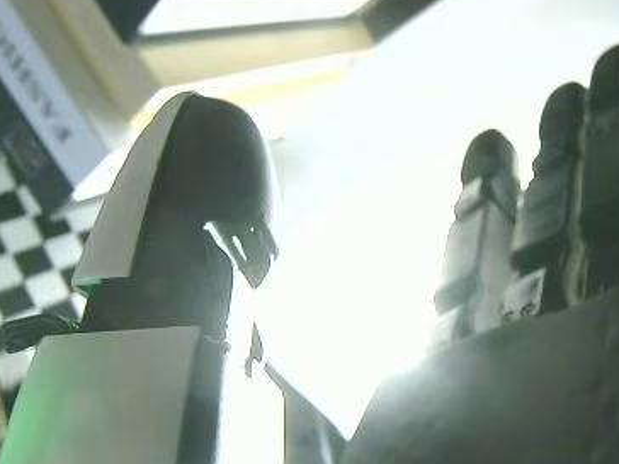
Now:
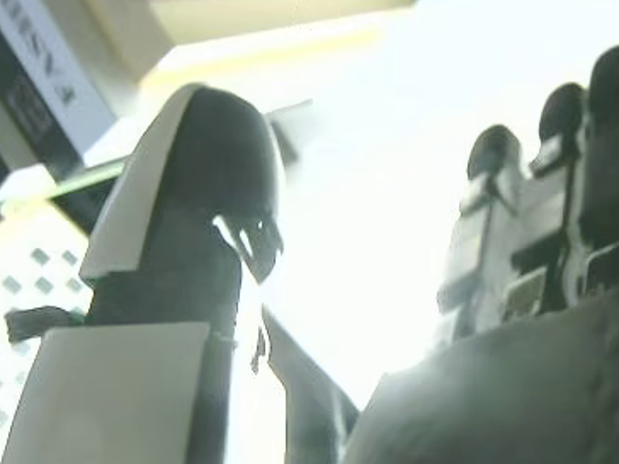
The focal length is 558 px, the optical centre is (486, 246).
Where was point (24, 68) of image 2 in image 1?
[23, 113]
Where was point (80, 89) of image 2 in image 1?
[76, 127]
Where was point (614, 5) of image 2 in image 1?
[560, 40]
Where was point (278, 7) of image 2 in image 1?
[252, 52]
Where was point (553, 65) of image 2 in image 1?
[509, 96]
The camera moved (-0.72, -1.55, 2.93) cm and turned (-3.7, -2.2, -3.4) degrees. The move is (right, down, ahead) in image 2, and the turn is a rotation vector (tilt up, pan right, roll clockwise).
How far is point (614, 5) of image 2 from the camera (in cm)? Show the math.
Match in image 1: (560, 40)
Lens distortion: small
Without the rotation = (560, 40) rotated by (3.7, 2.2, 3.4) degrees = (598, 2)
Parallax in x = 598 - 614 = -16 px
Pixels from centre = 598 - 486 = 112 px
Depth = (focal length * move right - pixels from centre * move ahead) / parallax = (558 * (-0.72) - 112 * 2.93) / (-16) = (-401.76 - 328.16) / (-16) = -729.92 / (-16) = 45.6 cm
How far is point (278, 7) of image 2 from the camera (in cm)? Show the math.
Match in image 1: (252, 52)
Lens distortion: small
Without the rotation = (252, 52) rotated by (3.7, 2.2, 3.4) degrees = (284, 1)
Parallax in x = 284 - 278 = 6 px, too small to triangulate
Depth by eye: about 24.7 cm
